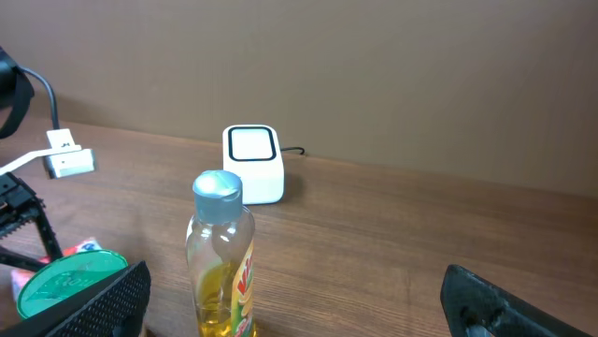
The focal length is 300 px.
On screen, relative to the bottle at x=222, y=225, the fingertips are lower.
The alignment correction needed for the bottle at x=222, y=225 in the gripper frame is 4.8 cm to the left and 4.3 cm down.
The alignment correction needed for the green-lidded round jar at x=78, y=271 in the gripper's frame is 16.1 cm to the left and 8.9 cm down.
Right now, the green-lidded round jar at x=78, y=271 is 20.7 cm from the gripper tips.
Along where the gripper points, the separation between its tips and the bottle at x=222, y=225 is 9.0 cm.
